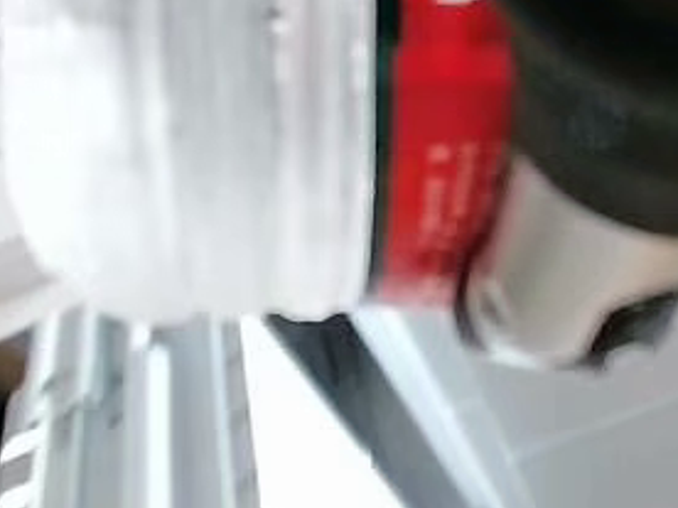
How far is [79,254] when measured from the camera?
0.09 meters

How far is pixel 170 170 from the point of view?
82 mm

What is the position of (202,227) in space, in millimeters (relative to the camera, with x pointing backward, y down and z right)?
(-87, -3, -15)

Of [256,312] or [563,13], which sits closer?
[563,13]

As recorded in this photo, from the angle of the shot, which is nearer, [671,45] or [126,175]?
[671,45]

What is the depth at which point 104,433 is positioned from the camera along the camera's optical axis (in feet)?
1.14

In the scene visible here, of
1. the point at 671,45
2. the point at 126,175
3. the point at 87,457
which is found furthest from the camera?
the point at 87,457

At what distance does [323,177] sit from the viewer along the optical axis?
8.4 centimetres

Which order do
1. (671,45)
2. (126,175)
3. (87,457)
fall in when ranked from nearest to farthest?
(671,45), (126,175), (87,457)

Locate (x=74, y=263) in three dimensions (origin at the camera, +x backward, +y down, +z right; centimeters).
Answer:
(-9.1, 0.1, -3.1)

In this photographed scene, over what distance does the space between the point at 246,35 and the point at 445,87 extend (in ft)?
0.07

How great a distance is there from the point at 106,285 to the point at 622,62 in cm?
6.3

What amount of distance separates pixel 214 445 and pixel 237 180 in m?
0.26

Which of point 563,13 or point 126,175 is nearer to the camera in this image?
point 563,13

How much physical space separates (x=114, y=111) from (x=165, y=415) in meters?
0.28

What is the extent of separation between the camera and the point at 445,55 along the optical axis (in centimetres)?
7.6

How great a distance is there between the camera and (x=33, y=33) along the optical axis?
0.250 feet

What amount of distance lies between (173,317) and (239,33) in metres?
0.04

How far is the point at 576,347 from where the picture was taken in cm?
9.4

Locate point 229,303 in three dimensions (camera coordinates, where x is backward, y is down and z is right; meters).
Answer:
(-0.097, 0.006, -0.014)

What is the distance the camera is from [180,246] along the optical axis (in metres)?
0.09

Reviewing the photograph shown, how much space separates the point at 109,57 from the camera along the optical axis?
2.99 inches
